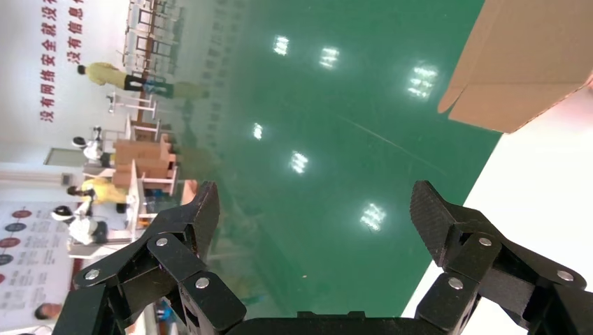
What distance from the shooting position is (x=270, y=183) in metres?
0.662

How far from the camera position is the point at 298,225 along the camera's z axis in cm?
57.3

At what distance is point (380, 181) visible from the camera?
411 millimetres

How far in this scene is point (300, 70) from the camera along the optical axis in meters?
0.573

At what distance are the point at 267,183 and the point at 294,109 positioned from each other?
0.180m

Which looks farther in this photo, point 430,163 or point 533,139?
point 430,163

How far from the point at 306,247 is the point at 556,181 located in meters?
0.382

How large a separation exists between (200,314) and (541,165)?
0.312 m

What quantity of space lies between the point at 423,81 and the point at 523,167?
14.4 centimetres

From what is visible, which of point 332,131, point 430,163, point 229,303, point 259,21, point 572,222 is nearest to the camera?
point 229,303

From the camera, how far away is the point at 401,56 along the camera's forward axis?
38.5cm

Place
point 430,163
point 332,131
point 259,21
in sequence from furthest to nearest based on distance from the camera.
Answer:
point 259,21
point 332,131
point 430,163

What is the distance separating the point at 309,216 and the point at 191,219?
433 millimetres

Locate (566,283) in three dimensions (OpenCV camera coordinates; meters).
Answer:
(0.077, 0.032, 0.087)

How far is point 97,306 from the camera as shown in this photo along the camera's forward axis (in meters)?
0.078

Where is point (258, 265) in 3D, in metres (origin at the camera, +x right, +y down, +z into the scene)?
(-0.091, 0.221, 0.712)

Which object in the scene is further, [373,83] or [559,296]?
[373,83]

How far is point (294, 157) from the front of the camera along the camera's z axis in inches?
23.07

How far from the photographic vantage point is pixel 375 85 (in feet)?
1.382

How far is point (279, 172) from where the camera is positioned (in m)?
0.632

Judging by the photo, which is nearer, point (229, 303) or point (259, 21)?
point (229, 303)

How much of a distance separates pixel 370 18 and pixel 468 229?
399mm

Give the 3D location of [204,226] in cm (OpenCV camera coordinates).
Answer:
(-4.1, 2.4, 13.4)
